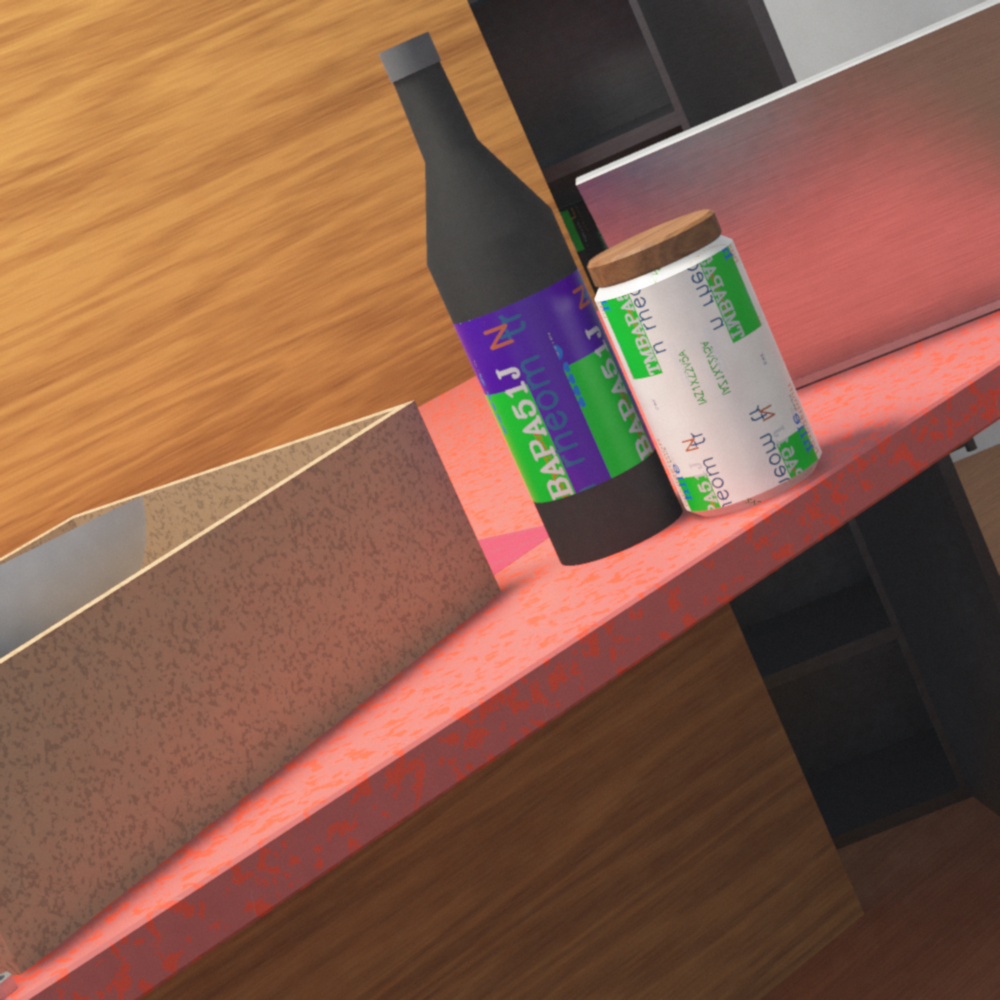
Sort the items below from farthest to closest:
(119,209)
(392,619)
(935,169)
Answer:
(119,209) → (935,169) → (392,619)

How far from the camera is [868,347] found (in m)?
1.437

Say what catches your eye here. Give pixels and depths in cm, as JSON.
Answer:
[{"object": "jar", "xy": [704, 365], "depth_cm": 118.4}]

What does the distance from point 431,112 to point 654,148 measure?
0.202 meters

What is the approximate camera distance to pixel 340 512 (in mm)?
1181

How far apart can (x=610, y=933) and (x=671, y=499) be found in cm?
110.9

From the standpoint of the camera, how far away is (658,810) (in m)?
2.315

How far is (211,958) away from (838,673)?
3.595 feet

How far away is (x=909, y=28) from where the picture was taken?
398.3 centimetres

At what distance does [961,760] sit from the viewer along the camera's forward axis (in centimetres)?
260.2

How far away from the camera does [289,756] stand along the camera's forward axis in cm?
111.3

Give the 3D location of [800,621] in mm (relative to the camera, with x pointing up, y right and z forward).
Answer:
(-151, 373, 2769)

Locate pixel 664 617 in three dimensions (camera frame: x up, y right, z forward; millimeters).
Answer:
(-60, 84, 1134)

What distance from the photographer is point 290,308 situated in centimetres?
212.7

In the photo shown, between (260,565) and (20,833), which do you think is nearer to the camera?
(20,833)

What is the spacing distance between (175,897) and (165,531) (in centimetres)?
44.1

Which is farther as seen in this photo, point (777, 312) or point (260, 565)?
point (777, 312)

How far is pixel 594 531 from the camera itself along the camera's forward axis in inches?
48.58
